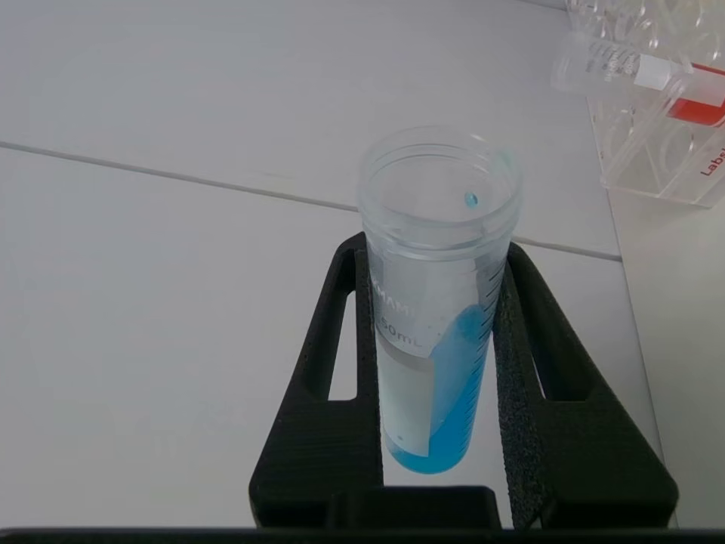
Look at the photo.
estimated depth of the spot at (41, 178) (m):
0.37
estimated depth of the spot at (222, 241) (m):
0.36
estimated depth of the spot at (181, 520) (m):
0.27
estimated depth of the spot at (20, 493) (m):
0.27
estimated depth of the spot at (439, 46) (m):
0.53
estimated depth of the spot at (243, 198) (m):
0.39
